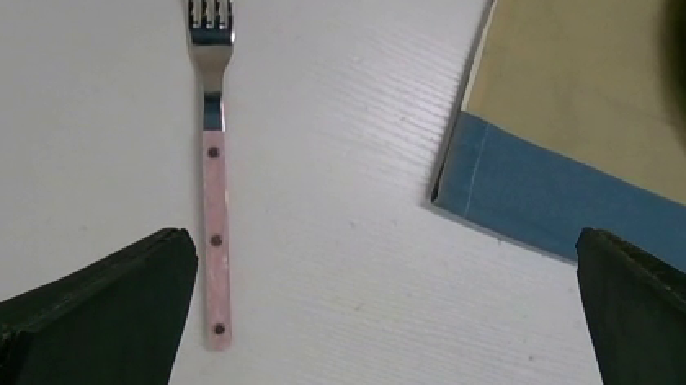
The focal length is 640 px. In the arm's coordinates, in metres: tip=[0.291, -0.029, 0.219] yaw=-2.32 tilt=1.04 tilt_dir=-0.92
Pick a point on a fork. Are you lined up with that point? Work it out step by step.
Fork: pixel (216, 199)
Where the gripper would land if it went straight down: (294, 249)
Error right in the image: about -0.042 m
Error up in the image: about 0.026 m
Image right, in the arm's axes = (cos(yaw), sin(yaw)) = (cos(-2.32), sin(-2.32)) = (-0.681, -0.732)
Image up, in the arm's axes = (-sin(yaw), cos(yaw)) = (0.732, -0.681)
Move = error right * image right + error up * image up = -0.042 * (-0.681, -0.732) + 0.026 * (0.732, -0.681) = (0.048, 0.013) m
Target = tip + move = (0.291, -0.029) + (0.048, 0.013) = (0.339, -0.016) m
Distance to move = sqrt(0.048^2 + 0.013^2) = 0.050 m
Lined up (within 0.02 m)? 0.050 >= 0.02, so no
